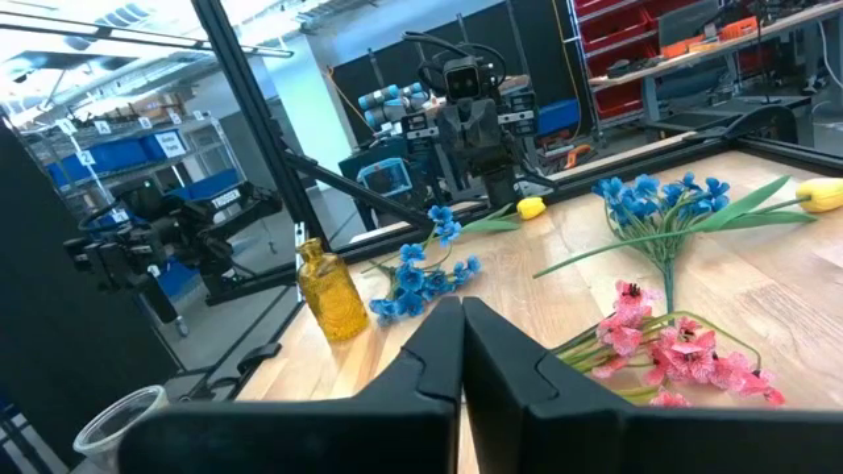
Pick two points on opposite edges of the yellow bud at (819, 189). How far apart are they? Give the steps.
True size ≈ 3.4 cm
Edges: (819, 178), (819, 211)
Size in pixels = 211 − 178 = 33 px
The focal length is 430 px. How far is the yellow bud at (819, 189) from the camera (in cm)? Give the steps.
Distance = focal length × true size ÷ size in pixels = 430 × 3.4 ÷ 33 = 44.3 cm
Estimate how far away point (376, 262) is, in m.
0.760
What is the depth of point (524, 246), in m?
0.601
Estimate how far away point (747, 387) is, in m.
0.264
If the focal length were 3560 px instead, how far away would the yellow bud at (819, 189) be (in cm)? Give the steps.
Distance = focal length × true size ÷ size in pixels = 3560 × 3.4 ÷ 33 = 366.8 cm
